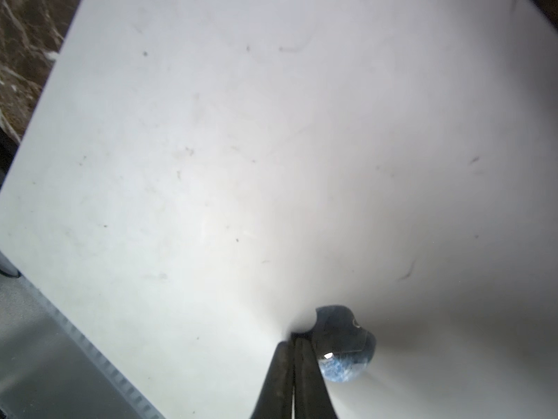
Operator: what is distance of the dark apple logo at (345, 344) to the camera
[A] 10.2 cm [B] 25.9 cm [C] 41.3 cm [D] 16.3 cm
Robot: A
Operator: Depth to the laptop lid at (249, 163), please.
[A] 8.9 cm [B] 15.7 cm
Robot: A
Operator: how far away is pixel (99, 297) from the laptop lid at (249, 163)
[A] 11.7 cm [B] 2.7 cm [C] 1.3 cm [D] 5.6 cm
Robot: A
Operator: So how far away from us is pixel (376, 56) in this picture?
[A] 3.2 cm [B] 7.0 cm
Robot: B
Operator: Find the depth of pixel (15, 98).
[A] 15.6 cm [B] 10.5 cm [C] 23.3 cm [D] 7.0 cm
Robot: A
